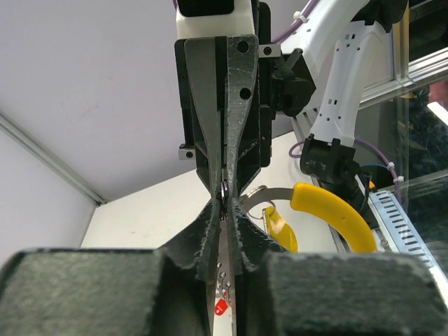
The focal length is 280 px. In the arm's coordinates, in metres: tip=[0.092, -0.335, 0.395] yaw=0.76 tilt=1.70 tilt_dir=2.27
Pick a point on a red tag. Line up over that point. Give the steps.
Red tag: at (220, 306)
Where the gripper would land: (224, 204)
Offset right in the image ≈ -0.191 m
Offset up in the image ≈ 0.107 m (as if seen from straight overhead; perspective puts the point's pixel below the landing spot)
Image right, in the arm's axes = (cos(yaw), sin(yaw)) = (cos(0.76), sin(0.76)) = (0.725, 0.689)
Image up, in the arm's axes = (-sin(yaw), cos(yaw)) = (-0.689, 0.725)
Move = offset right * image right + offset up * image up = -0.191 * (0.725, 0.689) + 0.107 * (-0.689, 0.725) = (-0.212, -0.054) m
Target = tip + move = (0.092, -0.335) + (-0.212, -0.054) = (-0.120, -0.389) m
Distance to move = sqrt((-0.212)^2 + (-0.054)^2) = 0.219 m
Lined up before the move (within 0.02 m)? 0.219 >= 0.02, so no
